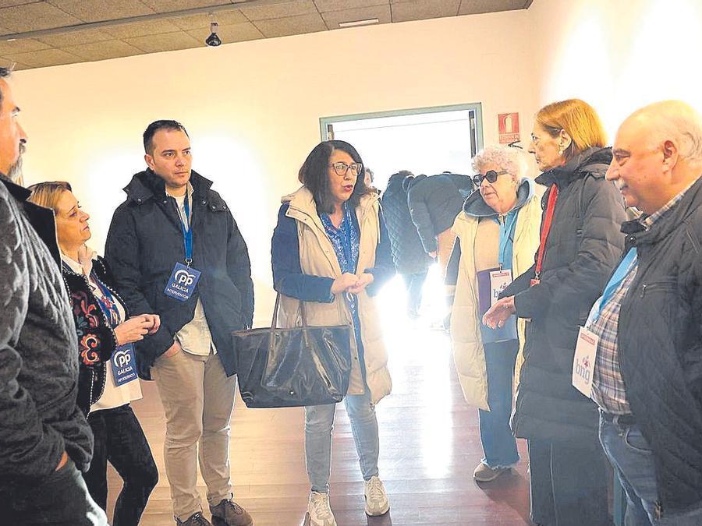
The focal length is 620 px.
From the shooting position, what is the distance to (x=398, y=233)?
471 centimetres

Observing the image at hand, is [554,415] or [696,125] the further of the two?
[554,415]

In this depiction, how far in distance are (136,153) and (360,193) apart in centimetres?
508

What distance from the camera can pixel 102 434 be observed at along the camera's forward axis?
1987mm

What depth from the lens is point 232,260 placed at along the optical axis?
2.60 meters

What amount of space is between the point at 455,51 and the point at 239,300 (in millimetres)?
4720

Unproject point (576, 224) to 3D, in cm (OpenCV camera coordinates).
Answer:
(73, -12, 205)

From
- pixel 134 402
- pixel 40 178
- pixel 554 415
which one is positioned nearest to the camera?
pixel 554 415

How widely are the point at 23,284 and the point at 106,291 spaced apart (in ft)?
3.51

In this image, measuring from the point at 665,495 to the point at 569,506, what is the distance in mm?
773

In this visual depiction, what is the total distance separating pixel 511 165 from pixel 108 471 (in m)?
2.58

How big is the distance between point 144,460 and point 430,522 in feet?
4.01

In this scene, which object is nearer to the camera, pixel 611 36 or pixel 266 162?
pixel 611 36

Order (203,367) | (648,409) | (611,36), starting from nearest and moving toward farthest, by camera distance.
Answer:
(648,409) < (203,367) < (611,36)

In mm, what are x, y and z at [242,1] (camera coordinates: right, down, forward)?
(-934, -2238, 5289)

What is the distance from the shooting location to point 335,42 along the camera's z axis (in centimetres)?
649

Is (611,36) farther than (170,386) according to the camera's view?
Yes

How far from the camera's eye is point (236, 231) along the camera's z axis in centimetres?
264

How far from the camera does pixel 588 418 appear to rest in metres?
2.02

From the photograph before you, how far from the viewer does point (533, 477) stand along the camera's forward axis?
2356 millimetres

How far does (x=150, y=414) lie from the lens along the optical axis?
431cm

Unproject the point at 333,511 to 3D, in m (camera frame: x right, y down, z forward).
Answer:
(-0.08, 1.10, 2.74)

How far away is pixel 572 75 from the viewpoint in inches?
191
